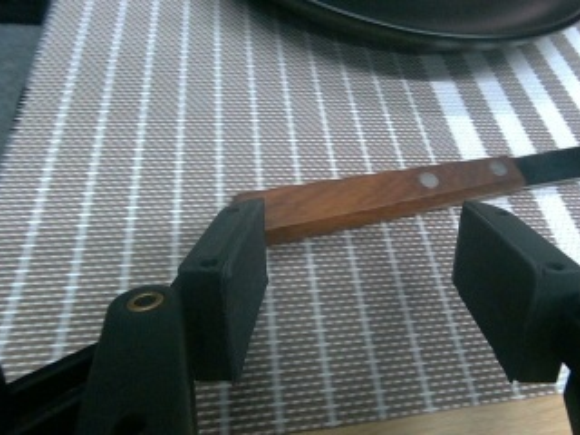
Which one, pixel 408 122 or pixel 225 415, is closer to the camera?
pixel 225 415

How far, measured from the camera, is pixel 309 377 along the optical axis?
0.10 m

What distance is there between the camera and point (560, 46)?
0.617 ft

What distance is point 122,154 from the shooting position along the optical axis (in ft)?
0.43

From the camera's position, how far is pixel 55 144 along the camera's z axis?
0.13 m

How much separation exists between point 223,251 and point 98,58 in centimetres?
11.8

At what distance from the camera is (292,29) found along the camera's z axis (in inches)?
6.79

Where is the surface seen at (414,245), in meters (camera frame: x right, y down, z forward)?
(0.039, 0.009, 0.121)

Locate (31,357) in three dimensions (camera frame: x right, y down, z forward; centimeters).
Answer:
(-6.1, 3.3, 9.8)

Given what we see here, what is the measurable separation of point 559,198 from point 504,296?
85mm

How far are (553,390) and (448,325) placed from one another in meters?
0.03

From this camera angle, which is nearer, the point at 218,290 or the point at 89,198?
the point at 218,290

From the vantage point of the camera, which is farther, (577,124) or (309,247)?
(577,124)

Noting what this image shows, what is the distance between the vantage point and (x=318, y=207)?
4.73 inches

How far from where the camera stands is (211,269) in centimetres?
6.9

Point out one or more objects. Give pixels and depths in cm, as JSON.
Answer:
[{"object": "wooden-handled knife", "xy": [450, 182], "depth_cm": 12.1}]

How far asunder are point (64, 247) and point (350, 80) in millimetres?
117

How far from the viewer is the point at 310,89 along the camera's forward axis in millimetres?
154
